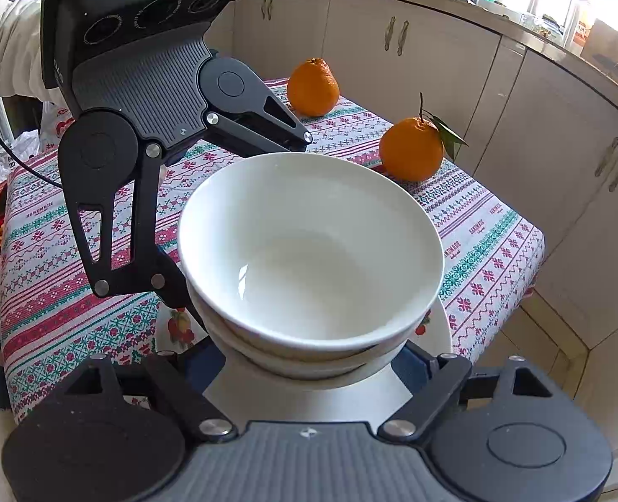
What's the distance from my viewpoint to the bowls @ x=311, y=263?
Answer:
153 mm.
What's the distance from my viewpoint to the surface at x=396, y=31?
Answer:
884 mm.
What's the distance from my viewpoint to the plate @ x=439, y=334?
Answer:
199 mm.
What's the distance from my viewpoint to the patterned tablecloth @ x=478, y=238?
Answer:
326 mm.
